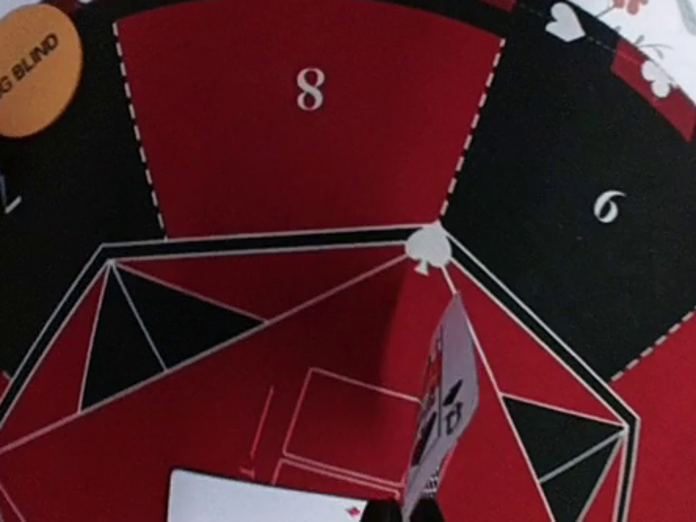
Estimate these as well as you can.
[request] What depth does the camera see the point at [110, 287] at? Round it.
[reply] 17 cm
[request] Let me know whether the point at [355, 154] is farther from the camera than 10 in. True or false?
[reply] False
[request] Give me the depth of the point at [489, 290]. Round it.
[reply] 18 cm
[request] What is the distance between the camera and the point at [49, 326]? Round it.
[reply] 17 cm
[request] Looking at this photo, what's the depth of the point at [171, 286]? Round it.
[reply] 17 cm
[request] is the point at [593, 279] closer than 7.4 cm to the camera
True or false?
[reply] False
